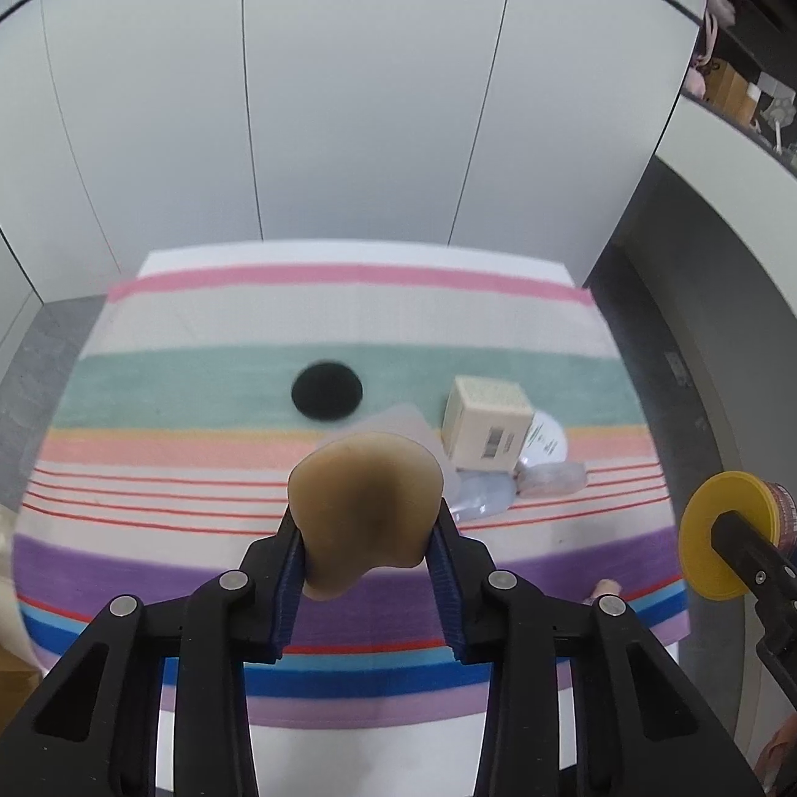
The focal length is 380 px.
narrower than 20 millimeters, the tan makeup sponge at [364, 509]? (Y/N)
N
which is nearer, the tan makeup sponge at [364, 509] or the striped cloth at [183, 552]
the tan makeup sponge
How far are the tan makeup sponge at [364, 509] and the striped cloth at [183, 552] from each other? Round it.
8 inches
